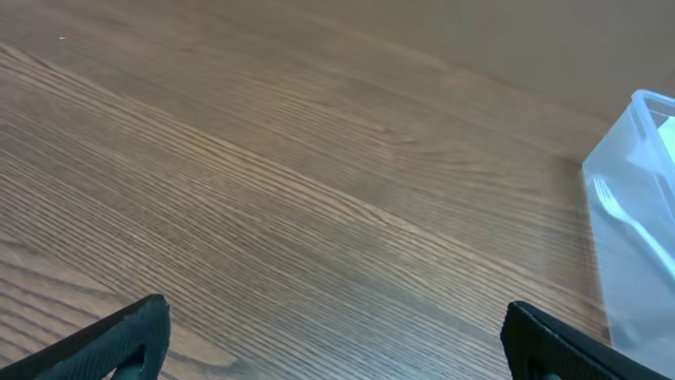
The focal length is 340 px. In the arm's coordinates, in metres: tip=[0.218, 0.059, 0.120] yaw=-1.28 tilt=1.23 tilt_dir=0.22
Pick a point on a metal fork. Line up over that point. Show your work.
Metal fork: pixel (615, 210)
Going straight down, the gripper lands: below the picture
Error right in the picture ≈ 0.282 m
Error up in the picture ≈ 0.164 m
Picture right, in the arm's axes = (cos(yaw), sin(yaw)) = (cos(-1.28), sin(-1.28)) = (0.287, -0.958)
Picture up, in the arm's axes = (-sin(yaw), cos(yaw)) = (0.958, 0.287)
Move = error right × picture right + error up × picture up = 0.282 × (0.287, -0.958) + 0.164 × (0.958, 0.287) = (0.238, -0.223) m
Goal = tip + move = (0.218, 0.059) + (0.238, -0.223) = (0.456, -0.164) m
Distance to move = √(0.238² + (-0.223)²) = 0.326 m
Already lined up (within 0.02 m)? 0.326 ≥ 0.02, so no
